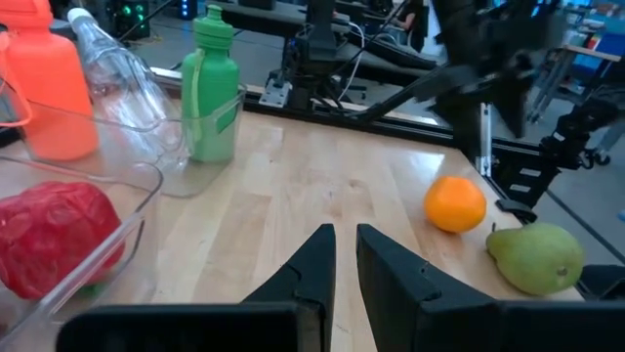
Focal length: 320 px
I'm checking: point (91, 107) further than 900 mm from the camera? no
Given point (258, 281) and point (334, 180), return the one closer to the camera. point (258, 281)
What's the depth of point (168, 261) in this frame? roughly 300 mm
Point (547, 216) vs point (551, 245), which is nearer the lens? point (551, 245)
Tell me the distance between the camera and point (487, 286). roughly 348 mm
